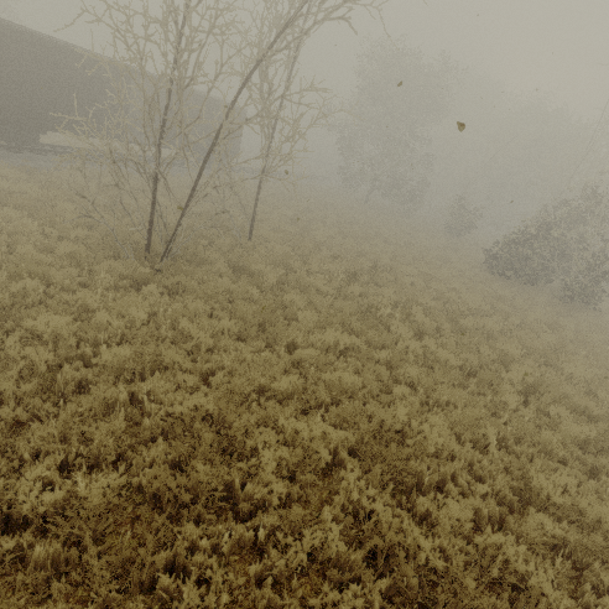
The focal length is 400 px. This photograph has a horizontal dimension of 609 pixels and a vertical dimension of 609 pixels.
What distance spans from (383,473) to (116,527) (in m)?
3.30

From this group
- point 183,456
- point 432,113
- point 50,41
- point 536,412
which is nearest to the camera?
point 183,456

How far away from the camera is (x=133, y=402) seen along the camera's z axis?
6.37m

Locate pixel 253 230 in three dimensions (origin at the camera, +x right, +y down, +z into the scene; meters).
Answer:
(-1.99, -2.98, 16.04)

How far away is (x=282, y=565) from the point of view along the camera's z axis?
420 centimetres

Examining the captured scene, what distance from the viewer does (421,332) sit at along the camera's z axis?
11.0m

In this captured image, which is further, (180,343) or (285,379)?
(180,343)

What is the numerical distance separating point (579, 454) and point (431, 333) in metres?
4.43

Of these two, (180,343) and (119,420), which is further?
(180,343)

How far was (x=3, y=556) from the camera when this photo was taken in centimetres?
409

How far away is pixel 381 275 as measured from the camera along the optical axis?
14.6 meters

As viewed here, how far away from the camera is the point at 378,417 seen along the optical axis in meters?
6.43

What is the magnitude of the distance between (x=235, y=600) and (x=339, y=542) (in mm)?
1156

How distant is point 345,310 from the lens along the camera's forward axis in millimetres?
10078

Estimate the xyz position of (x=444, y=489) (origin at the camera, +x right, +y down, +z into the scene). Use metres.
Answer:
(2.12, 2.76, 5.86)

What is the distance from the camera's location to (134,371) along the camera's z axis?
688 centimetres

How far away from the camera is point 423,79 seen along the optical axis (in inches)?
1220

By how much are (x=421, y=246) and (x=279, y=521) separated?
20656 mm

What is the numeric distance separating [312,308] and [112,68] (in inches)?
702

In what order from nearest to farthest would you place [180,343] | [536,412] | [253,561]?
[253,561] → [180,343] → [536,412]

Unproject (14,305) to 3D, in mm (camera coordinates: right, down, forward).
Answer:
(-5401, -6, 7917)

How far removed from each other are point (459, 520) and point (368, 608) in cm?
181

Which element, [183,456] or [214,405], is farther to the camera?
[214,405]
